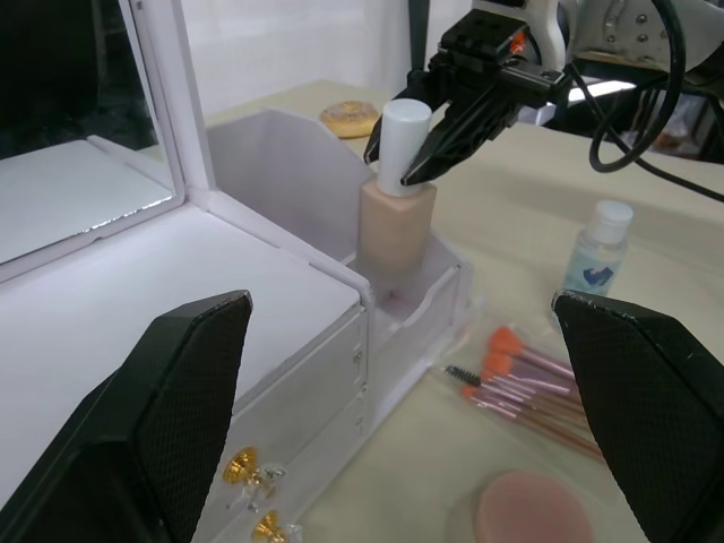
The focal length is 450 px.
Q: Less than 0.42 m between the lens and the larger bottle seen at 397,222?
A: Yes.
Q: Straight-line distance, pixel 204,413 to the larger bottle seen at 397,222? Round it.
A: 19 cm.
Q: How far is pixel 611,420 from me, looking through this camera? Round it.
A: 8 cm.
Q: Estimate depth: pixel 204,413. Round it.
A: 7 cm.
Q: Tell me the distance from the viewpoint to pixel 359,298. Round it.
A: 19 cm.
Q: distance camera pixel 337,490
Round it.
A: 24 cm.
